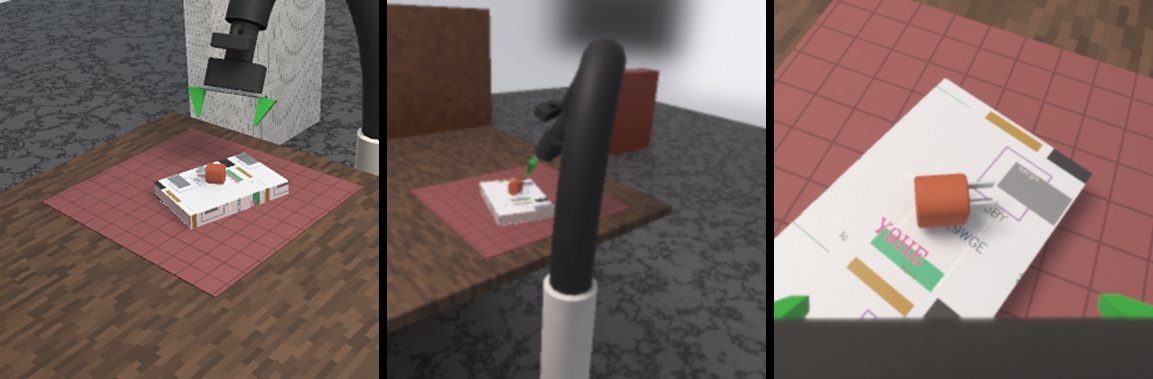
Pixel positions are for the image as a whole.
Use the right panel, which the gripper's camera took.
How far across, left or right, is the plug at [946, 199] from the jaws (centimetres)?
0.3 left
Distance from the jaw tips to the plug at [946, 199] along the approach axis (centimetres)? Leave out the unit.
7.6
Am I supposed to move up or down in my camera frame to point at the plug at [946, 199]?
up
